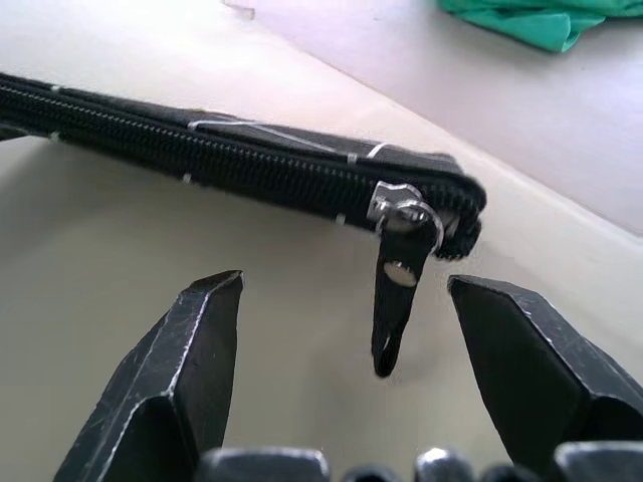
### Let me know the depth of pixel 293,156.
Approximately 112 mm

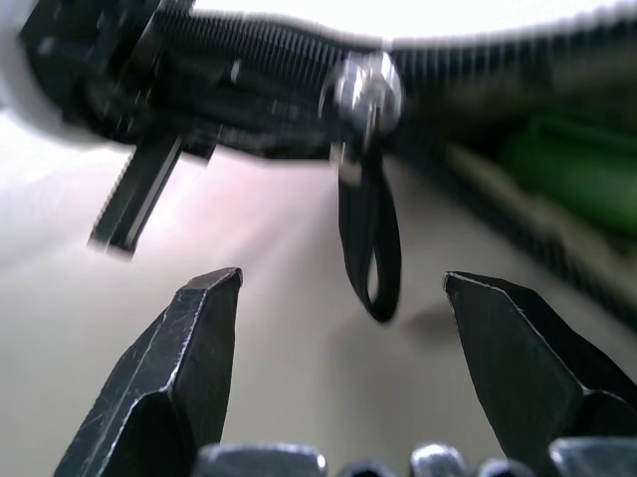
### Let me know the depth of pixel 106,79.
Approximately 106 mm

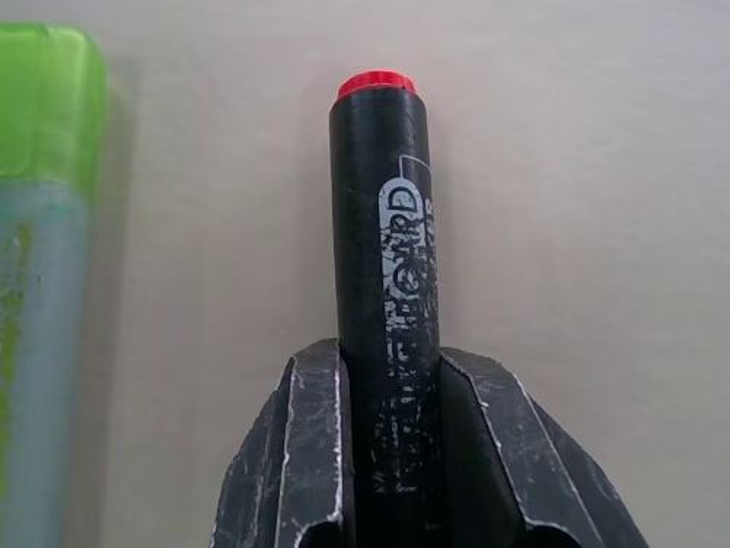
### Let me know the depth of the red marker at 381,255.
Approximately 92 mm

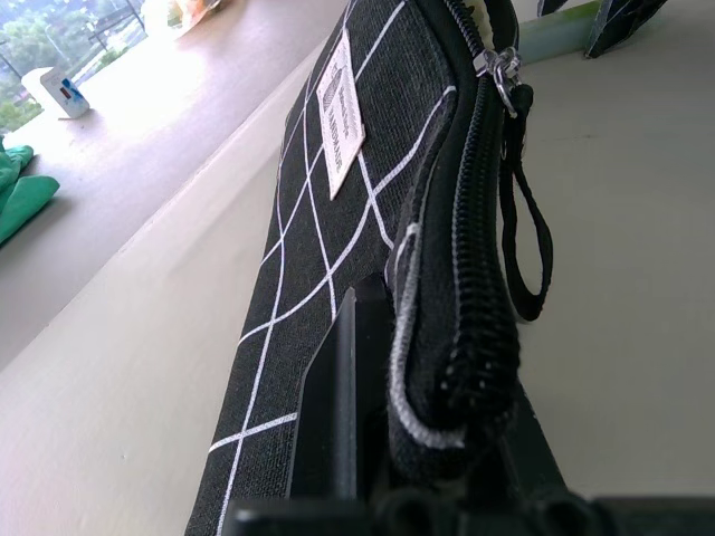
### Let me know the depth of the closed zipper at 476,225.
Approximately 63 mm

